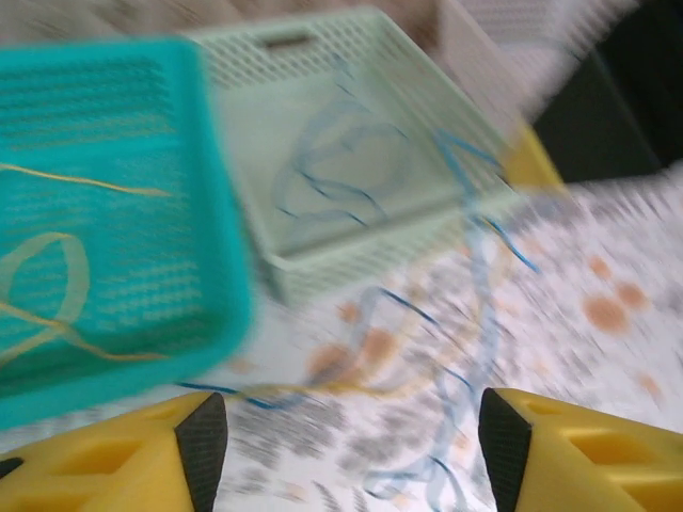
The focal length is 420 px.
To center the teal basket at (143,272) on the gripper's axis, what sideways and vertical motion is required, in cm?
In the gripper's own frame, pointing the fingers straight at the teal basket at (143,272) calls for a shift of 18.4 centimeters to the left and 10.3 centimeters down.
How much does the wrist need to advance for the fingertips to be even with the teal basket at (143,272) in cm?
25.9 centimeters from the fingertips.
